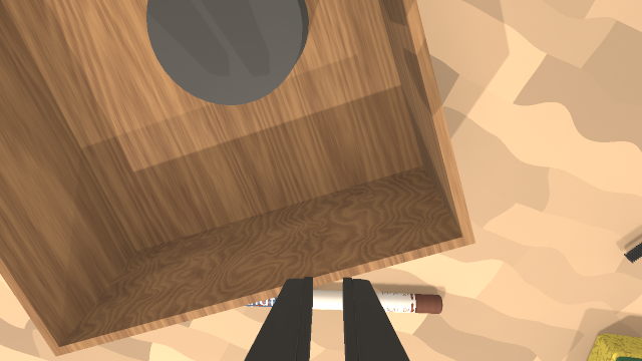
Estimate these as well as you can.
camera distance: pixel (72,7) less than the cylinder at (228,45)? no
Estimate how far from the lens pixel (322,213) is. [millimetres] 208 mm
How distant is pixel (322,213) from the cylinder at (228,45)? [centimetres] 8.5 cm
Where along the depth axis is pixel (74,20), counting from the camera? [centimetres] 20.1 cm
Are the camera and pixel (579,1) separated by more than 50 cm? no
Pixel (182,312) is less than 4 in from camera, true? no
